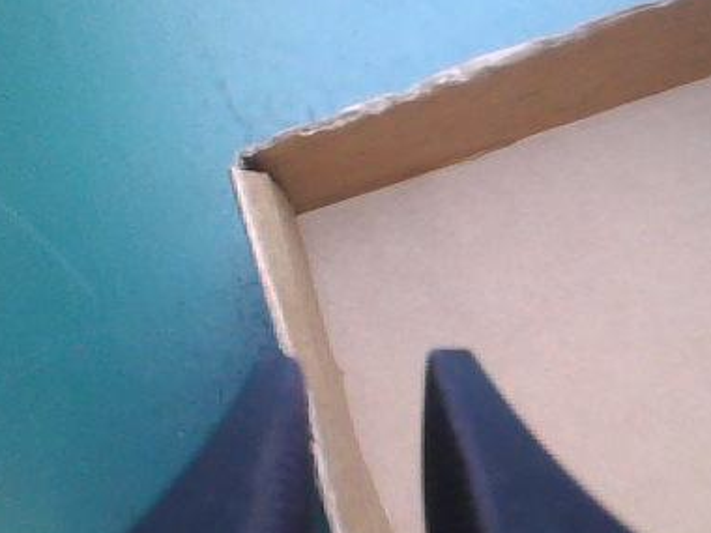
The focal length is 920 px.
Quick one: depth of the spot at pixel <687, 468>? -> Roughly 34.4 centimeters.
What is the depth value of the spot at pixel <173, 225>? -> Roughly 35.1 centimeters.
Please report the distance between the lens and the spot at pixel <391, 40>. -> Roughly 35.6 centimeters.
How much distance separates the camera from the spot at pixel <386, 307>? -> Roughly 34.7 centimeters.
What's the distance to the spot at pixel <640, 490> from the camera position? -> Roughly 34.3 centimeters.
In this picture, how far from the camera is the spot at pixel <380, 266>? -> Roughly 34.8 centimeters.
How far away does the spot at pixel <122, 346> sit from the point where this was shot? -> Roughly 34.7 centimeters.
